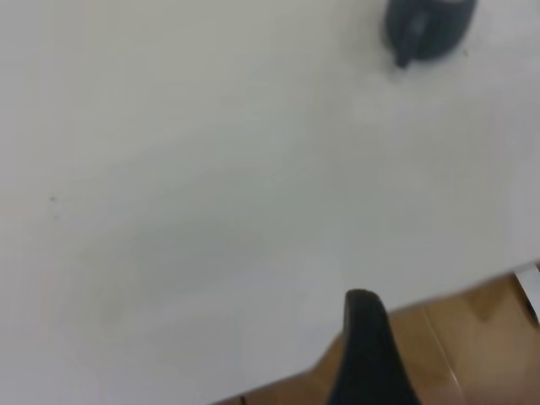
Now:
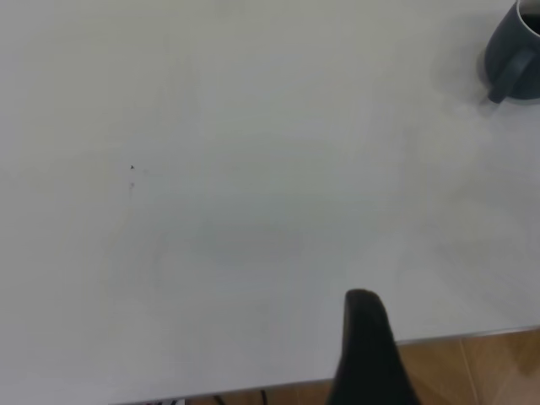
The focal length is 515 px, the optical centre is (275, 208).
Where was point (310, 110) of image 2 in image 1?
[224, 105]
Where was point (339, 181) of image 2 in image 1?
[266, 171]
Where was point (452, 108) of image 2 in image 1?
[363, 79]
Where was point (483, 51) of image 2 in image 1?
[383, 18]
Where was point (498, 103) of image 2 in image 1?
[404, 67]
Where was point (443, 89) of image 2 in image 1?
[351, 62]
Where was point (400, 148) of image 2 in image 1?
[320, 128]
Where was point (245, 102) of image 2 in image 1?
[155, 107]
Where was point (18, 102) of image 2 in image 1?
out of view
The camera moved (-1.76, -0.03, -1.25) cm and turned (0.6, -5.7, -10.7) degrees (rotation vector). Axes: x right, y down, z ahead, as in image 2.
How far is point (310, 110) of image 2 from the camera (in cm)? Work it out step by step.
In image 1: (224, 105)
Lens distortion: small
Corrected for the turn = (224, 105) rotated by (-0.6, 5.7, 10.7) degrees = (295, 108)
Shift in x = 295 - 310 = -15 px
Pixels from centre = 295 - 275 = 20 px
Depth = (focal length * move right - pixels from centre * move ahead) / shift = (515 * (-1.76) - 20 * (-1.25)) / (-15) = (-906.4 - (-25)) / (-15) = -881.4 / (-15) = 58.8 cm
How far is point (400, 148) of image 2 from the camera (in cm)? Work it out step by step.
In image 1: (320, 128)
Lens distortion: small
Corrected for the turn = (320, 128) rotated by (-0.6, 5.7, 10.7) degrees = (386, 147)
Shift in x = 386 - 400 = -14 px
Pixels from centre = 386 - 275 = 111 px
Depth = (focal length * move right - pixels from centre * move ahead) / shift = (515 * (-1.76) - 111 * (-1.25)) / (-14) = (-906.4 - (-138.75)) / (-14) = -767.65 / (-14) = 54.8 cm
